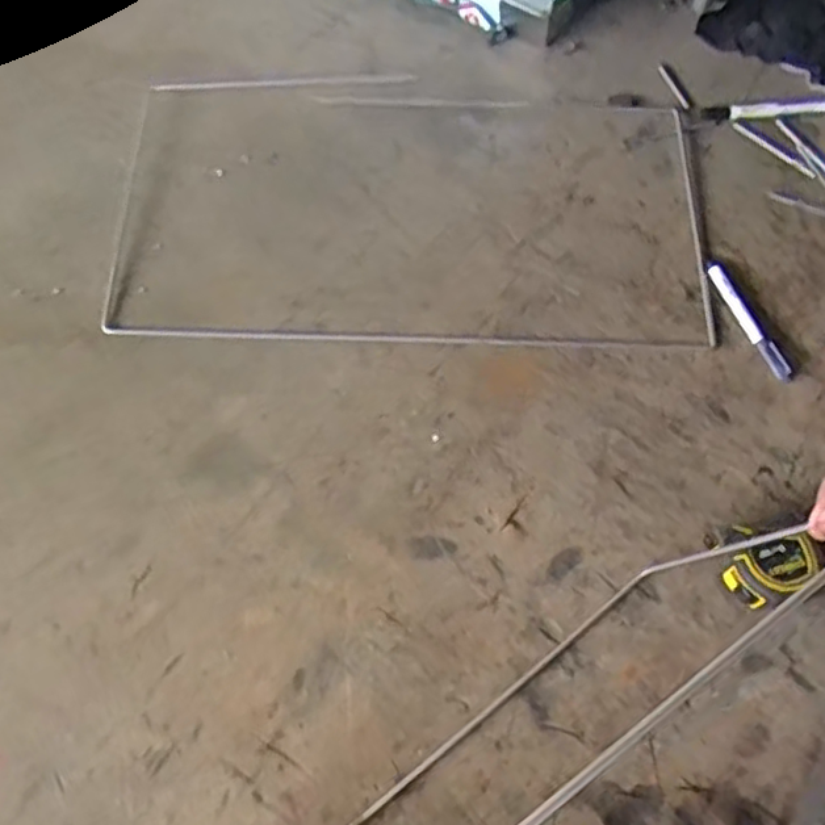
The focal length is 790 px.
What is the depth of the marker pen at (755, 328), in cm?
72.2
